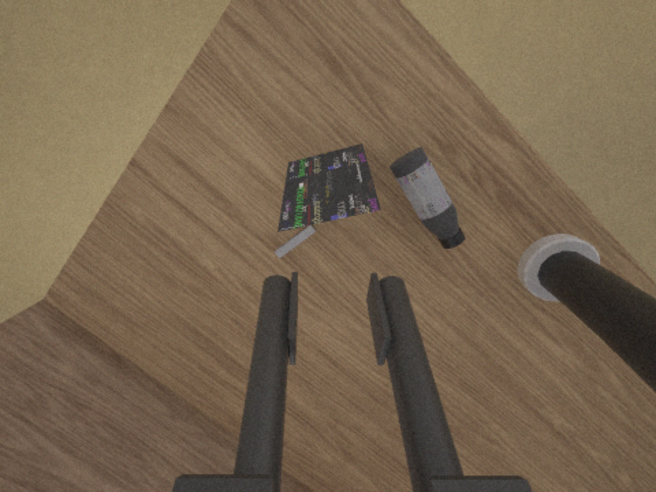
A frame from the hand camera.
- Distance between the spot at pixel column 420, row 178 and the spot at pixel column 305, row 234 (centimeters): 16.5
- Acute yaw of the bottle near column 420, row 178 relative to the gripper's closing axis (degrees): 55
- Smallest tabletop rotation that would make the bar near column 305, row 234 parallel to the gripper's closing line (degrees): 40
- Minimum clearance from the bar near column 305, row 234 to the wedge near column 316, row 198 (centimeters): 3.6
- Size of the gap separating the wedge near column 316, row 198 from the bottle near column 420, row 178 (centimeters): 2.6
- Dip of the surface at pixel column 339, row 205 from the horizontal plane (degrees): 71
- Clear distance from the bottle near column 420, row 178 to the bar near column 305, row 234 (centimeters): 12.5
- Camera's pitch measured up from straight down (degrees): 21
